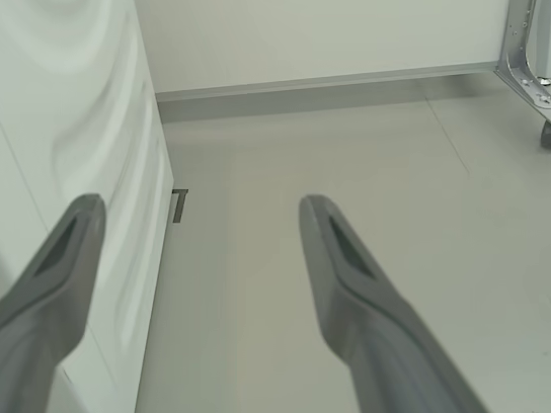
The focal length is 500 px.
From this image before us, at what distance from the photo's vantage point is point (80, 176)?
41.6cm

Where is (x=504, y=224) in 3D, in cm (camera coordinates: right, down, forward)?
(31.2, 2.5, 75.7)

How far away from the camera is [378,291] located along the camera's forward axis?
9.1 centimetres

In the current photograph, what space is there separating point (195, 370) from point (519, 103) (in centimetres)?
80.7

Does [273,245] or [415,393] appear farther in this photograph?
[273,245]

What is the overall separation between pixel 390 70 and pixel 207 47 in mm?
352

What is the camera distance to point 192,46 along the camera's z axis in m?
0.940

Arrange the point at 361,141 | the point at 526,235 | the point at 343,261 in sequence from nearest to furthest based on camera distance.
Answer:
the point at 343,261, the point at 526,235, the point at 361,141

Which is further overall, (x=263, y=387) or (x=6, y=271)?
(x=263, y=387)

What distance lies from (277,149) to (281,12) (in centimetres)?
24.9

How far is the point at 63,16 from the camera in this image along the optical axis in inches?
15.68

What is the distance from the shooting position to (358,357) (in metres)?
0.085

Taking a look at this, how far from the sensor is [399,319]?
8.5cm

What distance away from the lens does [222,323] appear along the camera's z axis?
63.5cm

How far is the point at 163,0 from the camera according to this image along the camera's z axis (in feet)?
2.894

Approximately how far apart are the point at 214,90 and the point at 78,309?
95.8 cm

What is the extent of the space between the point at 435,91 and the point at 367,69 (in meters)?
0.194

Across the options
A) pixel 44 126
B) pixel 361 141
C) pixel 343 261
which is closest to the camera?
pixel 343 261

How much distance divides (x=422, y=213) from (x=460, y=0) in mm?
404

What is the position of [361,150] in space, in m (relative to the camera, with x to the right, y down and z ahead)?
(0.149, -0.102, 0.944)

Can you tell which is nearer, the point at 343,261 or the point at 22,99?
the point at 343,261

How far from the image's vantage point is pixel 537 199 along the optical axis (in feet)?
2.610

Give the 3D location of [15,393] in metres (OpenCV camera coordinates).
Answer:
(-0.035, 0.025, 0.062)
